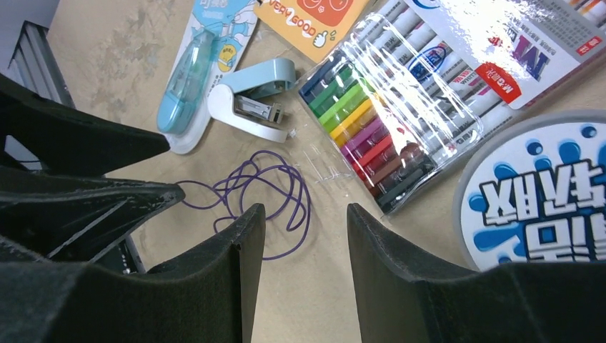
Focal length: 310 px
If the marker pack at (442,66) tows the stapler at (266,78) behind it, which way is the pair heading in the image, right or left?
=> right
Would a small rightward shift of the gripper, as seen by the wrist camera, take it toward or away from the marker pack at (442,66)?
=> toward
